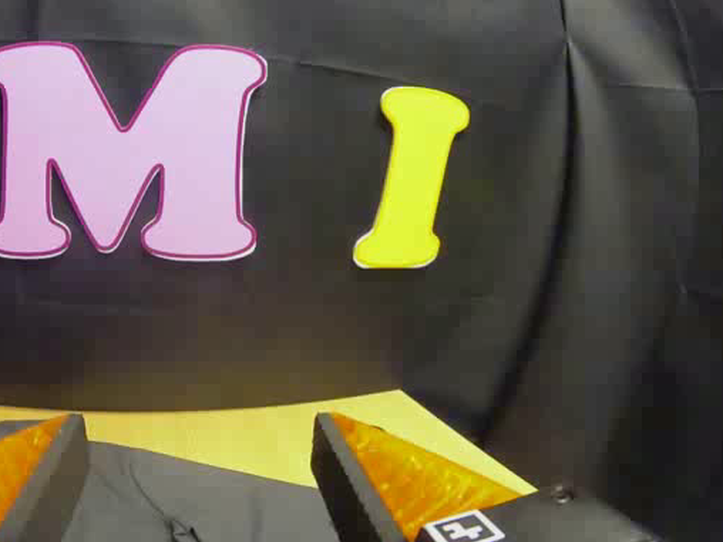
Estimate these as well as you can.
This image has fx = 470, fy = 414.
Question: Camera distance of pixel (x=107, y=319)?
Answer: about 55.7cm

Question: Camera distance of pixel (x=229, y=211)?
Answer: about 57.3cm

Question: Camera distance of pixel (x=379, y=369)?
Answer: about 83.6cm

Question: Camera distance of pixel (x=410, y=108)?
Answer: about 69.1cm

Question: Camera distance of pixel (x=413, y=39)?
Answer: about 67.0cm

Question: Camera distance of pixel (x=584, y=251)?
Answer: about 89.0cm

